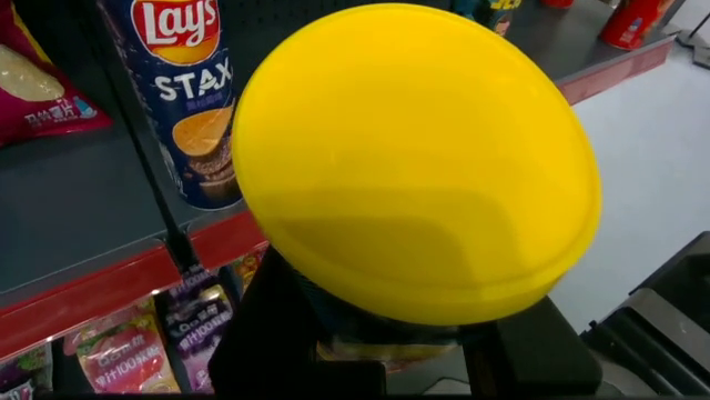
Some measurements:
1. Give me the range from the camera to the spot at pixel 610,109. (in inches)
approx. 89.0 inches
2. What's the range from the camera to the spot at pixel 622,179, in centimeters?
approx. 186.7 centimeters
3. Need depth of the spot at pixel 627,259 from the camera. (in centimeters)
approx. 153.3 centimeters
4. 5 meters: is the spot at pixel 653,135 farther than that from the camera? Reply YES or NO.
NO
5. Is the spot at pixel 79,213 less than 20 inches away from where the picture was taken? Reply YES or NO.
YES
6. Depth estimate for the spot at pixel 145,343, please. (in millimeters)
approx. 592 millimeters
